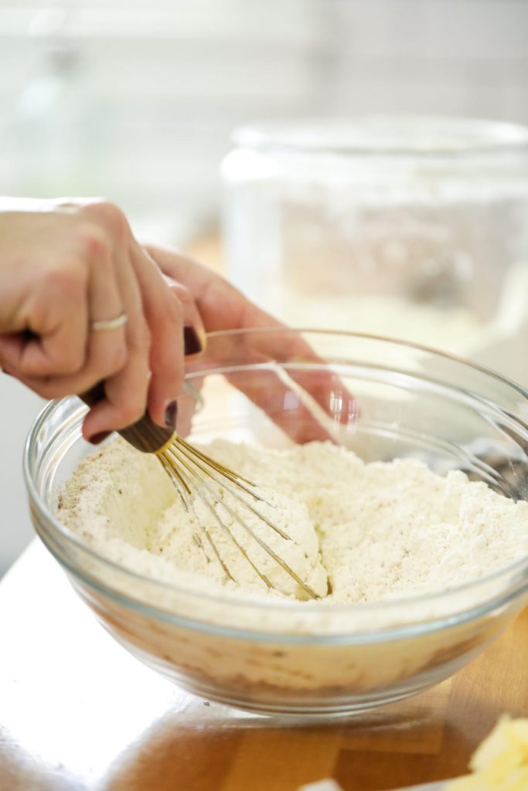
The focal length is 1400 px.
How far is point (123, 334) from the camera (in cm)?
55.9
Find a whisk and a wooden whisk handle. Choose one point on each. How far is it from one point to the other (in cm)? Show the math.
Whisk: pixel (202, 487), depth ≈ 65.8 cm
Wooden whisk handle: pixel (138, 429), depth ≈ 59.7 cm
Offset across the image ≈ 3.8 cm
Depth offset = 65.8 - 59.7 = 6.1 cm
Distance = sqrt(offset across the image^2 + depth offset^2) = sqrt(3.8^2 + 6.1^2) = 7.2 cm
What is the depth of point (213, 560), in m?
0.615
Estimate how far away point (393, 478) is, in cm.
67.6
